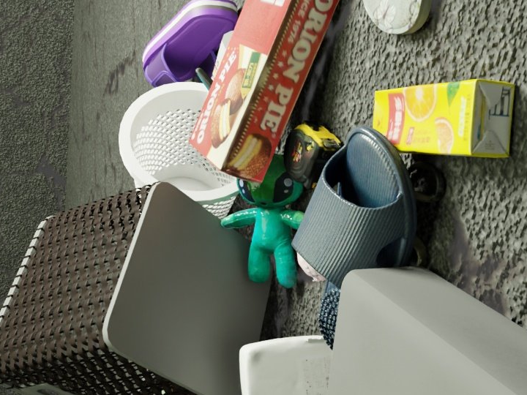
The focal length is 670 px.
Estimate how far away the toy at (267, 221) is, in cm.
83.6
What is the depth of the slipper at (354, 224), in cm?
63.1
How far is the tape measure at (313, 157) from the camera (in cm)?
76.3
